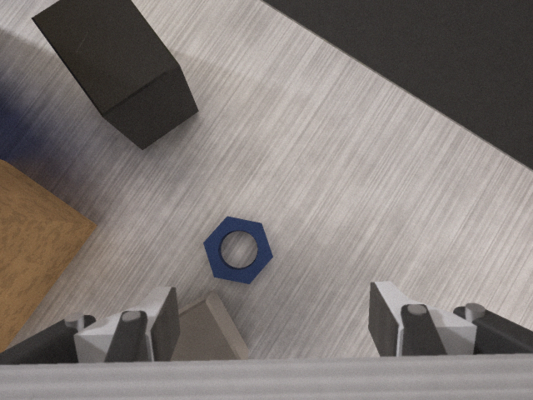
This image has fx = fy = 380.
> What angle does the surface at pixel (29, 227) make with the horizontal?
90°
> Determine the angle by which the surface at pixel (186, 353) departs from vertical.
90°
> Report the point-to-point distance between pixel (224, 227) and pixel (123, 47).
77 mm
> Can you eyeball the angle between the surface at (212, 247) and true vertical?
90°
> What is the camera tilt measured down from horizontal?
83°
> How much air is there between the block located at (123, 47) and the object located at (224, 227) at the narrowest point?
48 mm
